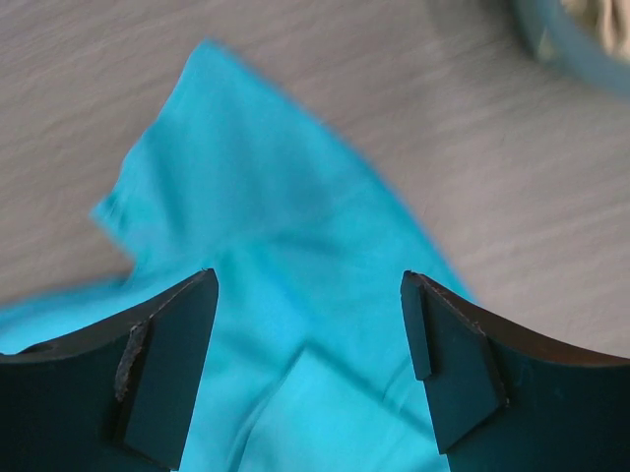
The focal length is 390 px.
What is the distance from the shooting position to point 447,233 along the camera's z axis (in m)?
0.25

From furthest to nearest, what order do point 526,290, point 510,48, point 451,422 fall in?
point 526,290 → point 510,48 → point 451,422

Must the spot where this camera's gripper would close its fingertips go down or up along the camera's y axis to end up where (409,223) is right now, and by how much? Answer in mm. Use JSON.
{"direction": "up", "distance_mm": 26}

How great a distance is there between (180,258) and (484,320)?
210 mm

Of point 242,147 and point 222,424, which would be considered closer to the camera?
point 242,147

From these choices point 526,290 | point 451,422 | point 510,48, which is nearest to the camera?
point 451,422

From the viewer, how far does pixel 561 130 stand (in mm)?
242

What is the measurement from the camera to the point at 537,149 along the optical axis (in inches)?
9.62

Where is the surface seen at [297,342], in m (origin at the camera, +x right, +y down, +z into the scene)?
(-0.013, 0.073, 0.262)

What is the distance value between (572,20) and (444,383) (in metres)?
0.19

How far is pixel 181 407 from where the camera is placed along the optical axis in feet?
0.37

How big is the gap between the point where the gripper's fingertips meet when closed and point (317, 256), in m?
0.10

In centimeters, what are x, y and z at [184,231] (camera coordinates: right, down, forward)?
(-8.7, -0.3, 25.5)

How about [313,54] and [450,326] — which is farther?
[313,54]

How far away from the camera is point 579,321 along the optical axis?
259mm

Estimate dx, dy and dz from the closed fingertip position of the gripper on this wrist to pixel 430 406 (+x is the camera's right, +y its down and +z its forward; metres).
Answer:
(0.039, 0.037, -0.026)

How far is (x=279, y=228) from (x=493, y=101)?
0.519 feet

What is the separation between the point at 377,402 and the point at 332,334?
0.06 m

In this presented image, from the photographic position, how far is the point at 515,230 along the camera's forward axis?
0.25m

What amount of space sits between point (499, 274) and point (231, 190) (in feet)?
0.61

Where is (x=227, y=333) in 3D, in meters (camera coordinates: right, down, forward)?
(-0.061, 0.067, 0.263)

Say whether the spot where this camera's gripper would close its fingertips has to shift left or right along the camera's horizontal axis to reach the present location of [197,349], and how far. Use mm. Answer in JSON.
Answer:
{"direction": "left", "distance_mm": 36}

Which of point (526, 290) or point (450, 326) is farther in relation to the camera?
point (526, 290)

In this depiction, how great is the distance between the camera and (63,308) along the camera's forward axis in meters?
0.26

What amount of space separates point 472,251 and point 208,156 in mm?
184

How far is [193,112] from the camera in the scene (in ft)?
0.80

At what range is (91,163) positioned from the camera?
25.5cm
